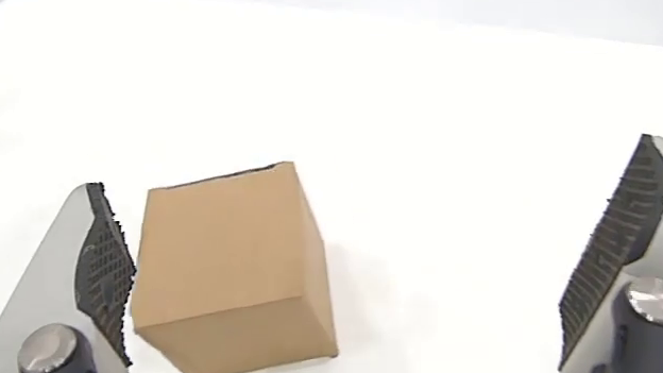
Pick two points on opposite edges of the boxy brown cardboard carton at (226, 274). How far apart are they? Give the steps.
Physical span ≈ 10.8 cm
Opposite edges: (207, 180), (246, 371)
Apparent span = √((246 - 207)² + (371 - 180)²) = 195 px
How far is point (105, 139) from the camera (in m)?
0.45
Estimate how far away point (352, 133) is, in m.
0.41
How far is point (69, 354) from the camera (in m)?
0.07
